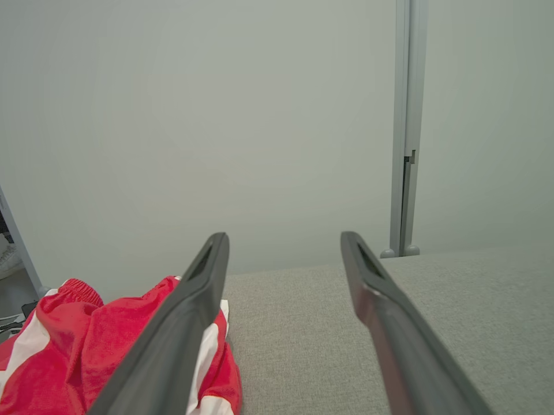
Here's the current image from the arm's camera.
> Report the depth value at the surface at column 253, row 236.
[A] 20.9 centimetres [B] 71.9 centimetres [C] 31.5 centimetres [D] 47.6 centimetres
B
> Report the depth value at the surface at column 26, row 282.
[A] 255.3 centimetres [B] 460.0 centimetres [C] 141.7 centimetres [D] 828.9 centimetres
C
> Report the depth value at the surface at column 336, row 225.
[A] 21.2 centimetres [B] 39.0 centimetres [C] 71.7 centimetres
C
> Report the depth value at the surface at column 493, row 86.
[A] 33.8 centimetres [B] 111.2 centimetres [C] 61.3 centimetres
C
